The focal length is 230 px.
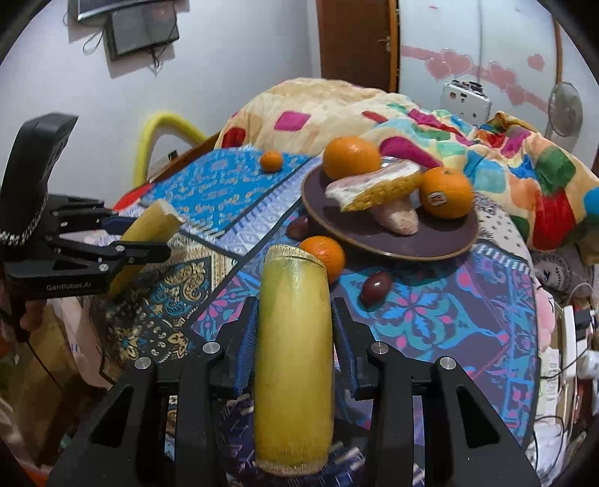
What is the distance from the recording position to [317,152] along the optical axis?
49.1 cm

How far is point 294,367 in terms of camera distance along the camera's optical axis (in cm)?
8.0

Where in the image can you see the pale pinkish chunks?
(374,195)

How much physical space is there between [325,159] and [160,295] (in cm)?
21.2

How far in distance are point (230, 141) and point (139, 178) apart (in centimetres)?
72.1

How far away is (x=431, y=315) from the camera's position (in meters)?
0.146

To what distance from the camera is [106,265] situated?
113 mm

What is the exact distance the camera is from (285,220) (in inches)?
9.02

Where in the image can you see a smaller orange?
[323, 258]

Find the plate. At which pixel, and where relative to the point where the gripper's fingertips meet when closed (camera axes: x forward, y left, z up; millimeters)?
[442,239], offset (52, -136, 45)

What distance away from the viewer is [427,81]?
1.265m

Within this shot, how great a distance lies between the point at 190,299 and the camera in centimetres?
16.9

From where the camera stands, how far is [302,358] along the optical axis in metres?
0.083

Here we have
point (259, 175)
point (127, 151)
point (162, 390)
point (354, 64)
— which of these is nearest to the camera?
point (162, 390)

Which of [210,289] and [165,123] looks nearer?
[210,289]

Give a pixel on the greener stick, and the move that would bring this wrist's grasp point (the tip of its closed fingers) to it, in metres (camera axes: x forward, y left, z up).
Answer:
(294, 355), offset (-0.046, 0.000, -0.005)

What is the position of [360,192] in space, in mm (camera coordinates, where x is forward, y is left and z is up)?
(180, -55, 46)

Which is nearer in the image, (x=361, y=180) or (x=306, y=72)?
(x=361, y=180)

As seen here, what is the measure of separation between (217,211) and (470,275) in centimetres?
27.0

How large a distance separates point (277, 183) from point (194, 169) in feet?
0.559

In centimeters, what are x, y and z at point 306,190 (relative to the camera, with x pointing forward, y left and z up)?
(23.0, -1.4, 5.9)
